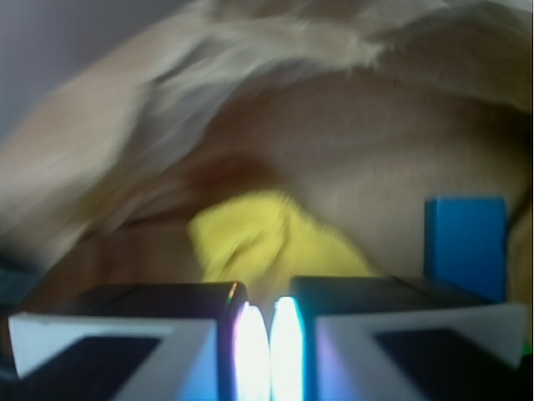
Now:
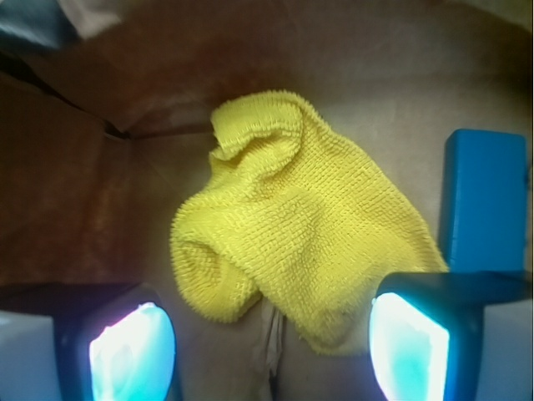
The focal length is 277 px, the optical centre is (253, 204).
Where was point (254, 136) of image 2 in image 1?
[242, 242]
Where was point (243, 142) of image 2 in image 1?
[232, 249]
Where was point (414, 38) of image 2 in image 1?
[384, 103]
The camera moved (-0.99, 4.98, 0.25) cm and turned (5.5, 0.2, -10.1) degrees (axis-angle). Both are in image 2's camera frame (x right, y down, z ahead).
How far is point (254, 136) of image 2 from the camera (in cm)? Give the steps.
Match in image 1: (242, 242)
Lens distortion: small
Corrected for the turn = (242, 242) rotated by (-5.5, -0.2, 10.1) degrees = (232, 267)
Parallax in y = 267 - 136 = 131 px
Pixels from centre = 267 - 204 = 63 px
Depth = (focal length · move down - pixels from centre · move ahead) / parallax = (277 · 4.98 - 63 · 0.25) / 131 = (1379.46 - 15.75) / 131 = 1363.71 / 131 = 10.4 cm
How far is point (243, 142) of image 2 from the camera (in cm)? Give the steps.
Match in image 1: (232, 249)
Lens distortion: small
Corrected for the turn = (232, 249) rotated by (-5.5, -0.2, 10.1) degrees = (221, 272)
Parallax in y = 272 - 142 = 130 px
Pixels from centre = 272 - 204 = 68 px
Depth = (focal length · move down - pixels from centre · move ahead) / parallax = (277 · 4.98 - 68 · 0.25) / 130 = (1379.46 - 17) / 130 = 1362.46 / 130 = 10.5 cm
